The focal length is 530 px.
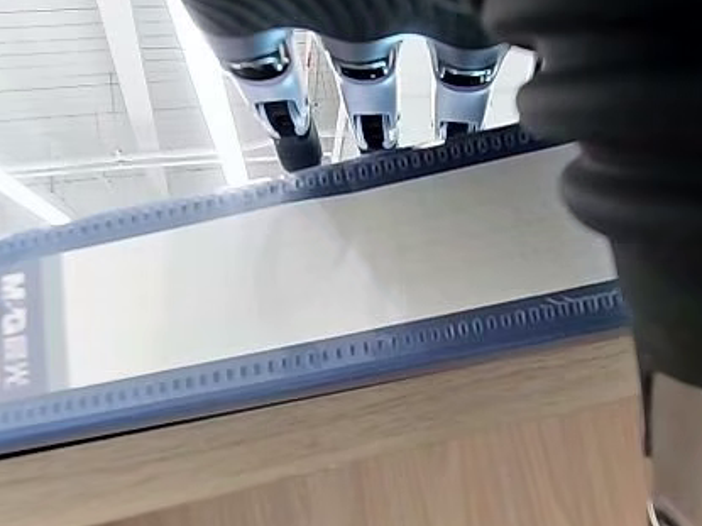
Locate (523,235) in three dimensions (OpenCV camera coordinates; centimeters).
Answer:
(2.9, -0.5, 8.8)

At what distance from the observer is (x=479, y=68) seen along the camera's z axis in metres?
0.13

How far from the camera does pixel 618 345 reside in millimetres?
103

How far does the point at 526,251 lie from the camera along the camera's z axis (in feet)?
0.29

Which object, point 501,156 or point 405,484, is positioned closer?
point 501,156

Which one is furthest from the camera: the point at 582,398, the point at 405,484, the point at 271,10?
the point at 405,484

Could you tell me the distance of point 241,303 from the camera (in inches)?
3.38

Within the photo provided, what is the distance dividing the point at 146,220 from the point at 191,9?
0.106ft

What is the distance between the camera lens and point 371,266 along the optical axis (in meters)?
0.09

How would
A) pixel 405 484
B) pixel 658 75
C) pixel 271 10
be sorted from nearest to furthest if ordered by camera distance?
1. pixel 658 75
2. pixel 271 10
3. pixel 405 484

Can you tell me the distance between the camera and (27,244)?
0.312 ft

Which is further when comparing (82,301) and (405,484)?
(405,484)

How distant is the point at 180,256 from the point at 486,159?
2.02 inches

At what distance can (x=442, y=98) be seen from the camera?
0.486 ft

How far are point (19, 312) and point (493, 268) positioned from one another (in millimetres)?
76

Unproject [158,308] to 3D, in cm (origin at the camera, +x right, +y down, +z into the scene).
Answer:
(-2.9, 0.7, 8.8)

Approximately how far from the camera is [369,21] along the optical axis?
8.9cm

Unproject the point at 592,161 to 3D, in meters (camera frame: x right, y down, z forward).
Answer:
(0.028, -0.012, 0.061)

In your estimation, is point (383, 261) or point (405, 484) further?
point (405, 484)

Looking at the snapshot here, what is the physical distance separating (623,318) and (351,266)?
45 mm

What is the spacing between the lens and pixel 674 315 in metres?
0.06

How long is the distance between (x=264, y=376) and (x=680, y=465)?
2.43 inches
